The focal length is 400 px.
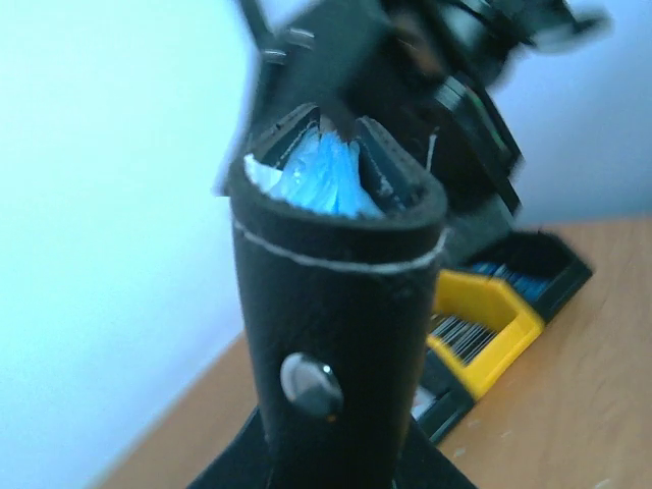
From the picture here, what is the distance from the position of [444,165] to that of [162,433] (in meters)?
0.574

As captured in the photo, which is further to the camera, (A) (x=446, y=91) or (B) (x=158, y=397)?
(B) (x=158, y=397)

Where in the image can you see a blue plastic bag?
(324, 177)

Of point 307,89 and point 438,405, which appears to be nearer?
point 307,89

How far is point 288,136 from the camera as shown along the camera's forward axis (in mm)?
71

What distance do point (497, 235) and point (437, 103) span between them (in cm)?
6.6

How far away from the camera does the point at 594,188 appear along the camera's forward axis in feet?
2.133

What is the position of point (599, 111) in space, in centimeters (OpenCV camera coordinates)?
(42.1, -20.4, 59.9)

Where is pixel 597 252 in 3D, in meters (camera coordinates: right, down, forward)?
(0.392, 0.009, 0.562)

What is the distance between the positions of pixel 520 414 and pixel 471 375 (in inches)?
2.30

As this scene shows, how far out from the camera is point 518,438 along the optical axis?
0.365 metres

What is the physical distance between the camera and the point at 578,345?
1.414ft

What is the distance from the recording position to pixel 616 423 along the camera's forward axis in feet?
1.128

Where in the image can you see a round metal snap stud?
(310, 384)

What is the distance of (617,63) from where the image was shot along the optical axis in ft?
1.843

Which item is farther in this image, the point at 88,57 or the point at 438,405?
the point at 88,57

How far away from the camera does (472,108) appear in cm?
15.8

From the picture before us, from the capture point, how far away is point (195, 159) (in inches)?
27.41
